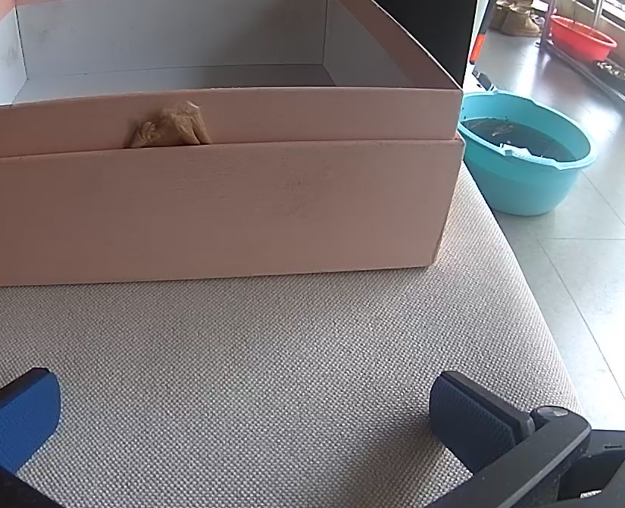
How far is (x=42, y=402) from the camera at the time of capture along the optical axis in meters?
0.115

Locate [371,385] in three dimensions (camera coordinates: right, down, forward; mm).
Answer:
(18, 38, 161)

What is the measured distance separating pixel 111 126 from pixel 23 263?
6.0 cm

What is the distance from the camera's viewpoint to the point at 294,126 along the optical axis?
0.160m

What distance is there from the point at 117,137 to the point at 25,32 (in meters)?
0.200

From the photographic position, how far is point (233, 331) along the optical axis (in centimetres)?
17.2

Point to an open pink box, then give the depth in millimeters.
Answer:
[160,155], 156 millimeters

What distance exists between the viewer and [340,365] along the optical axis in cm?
16.6

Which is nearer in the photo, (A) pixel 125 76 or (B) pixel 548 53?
(A) pixel 125 76

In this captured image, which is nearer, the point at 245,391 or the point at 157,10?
the point at 245,391

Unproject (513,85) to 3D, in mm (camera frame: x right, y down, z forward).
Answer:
(751, -611, 1932)

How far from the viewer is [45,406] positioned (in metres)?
0.118

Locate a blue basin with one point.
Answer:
(525, 155)

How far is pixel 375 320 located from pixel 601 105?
2085 millimetres

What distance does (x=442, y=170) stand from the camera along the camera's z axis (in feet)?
0.581

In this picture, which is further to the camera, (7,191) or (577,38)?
(577,38)

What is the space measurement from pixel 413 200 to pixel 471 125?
1.245 m

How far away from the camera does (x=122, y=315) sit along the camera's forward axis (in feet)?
0.563

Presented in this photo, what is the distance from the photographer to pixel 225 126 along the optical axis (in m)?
0.155
